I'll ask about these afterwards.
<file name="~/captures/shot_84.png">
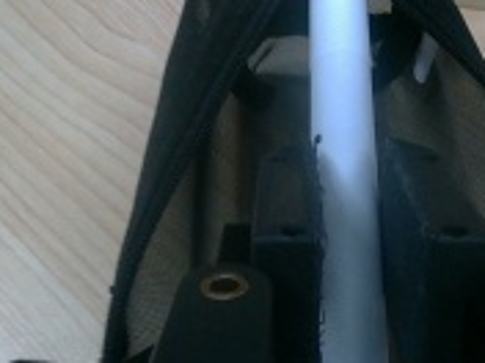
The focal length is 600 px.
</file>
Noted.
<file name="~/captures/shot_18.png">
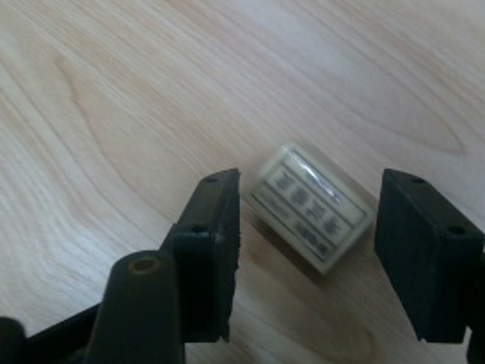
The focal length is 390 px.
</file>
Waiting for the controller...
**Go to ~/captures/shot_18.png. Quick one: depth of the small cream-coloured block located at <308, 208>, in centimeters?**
10.8 centimeters.

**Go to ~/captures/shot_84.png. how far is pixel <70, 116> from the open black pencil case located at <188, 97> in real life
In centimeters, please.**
9.6 centimeters.

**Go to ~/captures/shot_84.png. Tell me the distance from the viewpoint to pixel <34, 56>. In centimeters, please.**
22.1 centimeters.

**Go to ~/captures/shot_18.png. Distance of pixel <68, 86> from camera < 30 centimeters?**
Yes.

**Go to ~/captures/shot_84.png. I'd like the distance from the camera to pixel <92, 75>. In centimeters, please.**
21.6 centimeters.

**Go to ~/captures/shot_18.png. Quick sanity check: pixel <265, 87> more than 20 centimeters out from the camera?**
No.

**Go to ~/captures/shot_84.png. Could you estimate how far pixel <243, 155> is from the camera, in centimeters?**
19.8 centimeters.

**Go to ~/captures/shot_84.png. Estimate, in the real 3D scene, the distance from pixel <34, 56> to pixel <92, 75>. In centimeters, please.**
2.4 centimeters.

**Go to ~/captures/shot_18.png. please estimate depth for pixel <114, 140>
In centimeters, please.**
12.9 centimeters.

